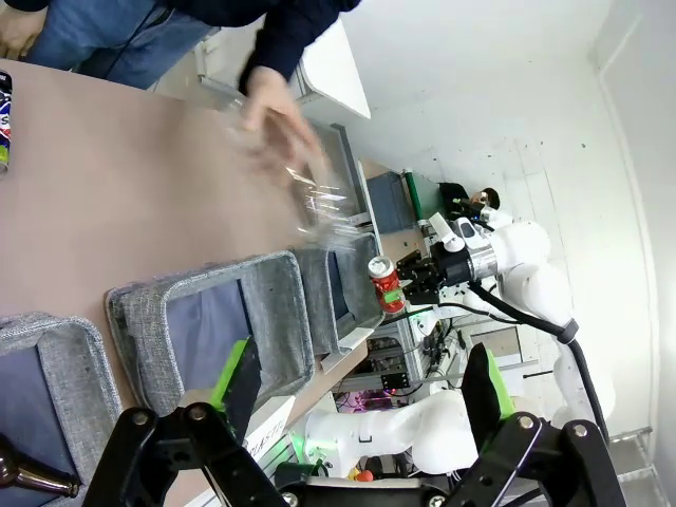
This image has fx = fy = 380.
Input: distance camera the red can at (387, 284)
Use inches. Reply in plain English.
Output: From the viewpoint of this photo, the red can at (387, 284) is 29.8 inches away.
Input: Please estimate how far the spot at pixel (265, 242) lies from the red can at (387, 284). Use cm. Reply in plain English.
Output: A straight line from the spot at pixel (265, 242) to the red can at (387, 284) would be 25.3 centimetres long.
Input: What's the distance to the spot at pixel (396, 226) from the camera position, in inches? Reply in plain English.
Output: From the viewpoint of this photo, the spot at pixel (396, 226) is 75.6 inches away.
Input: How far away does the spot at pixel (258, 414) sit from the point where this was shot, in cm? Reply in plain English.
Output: The distance between the lens and the spot at pixel (258, 414) is 52.0 centimetres.
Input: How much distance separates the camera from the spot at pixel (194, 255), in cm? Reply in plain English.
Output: The range from the camera to the spot at pixel (194, 255) is 56.1 centimetres.
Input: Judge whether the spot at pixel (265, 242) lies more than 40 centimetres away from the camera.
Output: yes
